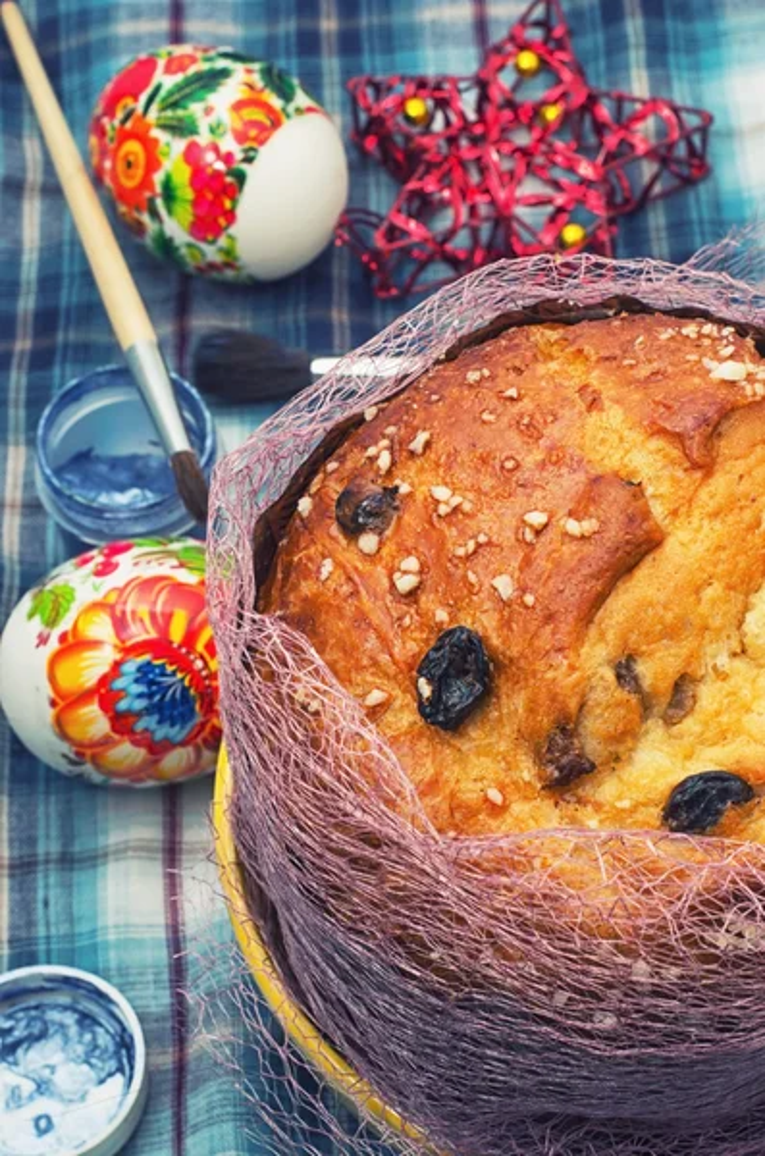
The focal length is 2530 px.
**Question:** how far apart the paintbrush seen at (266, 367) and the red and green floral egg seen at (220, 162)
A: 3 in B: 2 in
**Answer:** B

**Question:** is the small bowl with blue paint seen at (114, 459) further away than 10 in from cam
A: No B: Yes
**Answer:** B

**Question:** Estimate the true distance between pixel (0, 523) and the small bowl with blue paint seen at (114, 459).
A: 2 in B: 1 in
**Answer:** B

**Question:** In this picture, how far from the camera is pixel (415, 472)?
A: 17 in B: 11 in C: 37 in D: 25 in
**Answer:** A

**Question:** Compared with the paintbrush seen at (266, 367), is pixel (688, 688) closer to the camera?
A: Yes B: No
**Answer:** A

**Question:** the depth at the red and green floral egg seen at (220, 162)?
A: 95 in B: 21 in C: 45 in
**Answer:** B

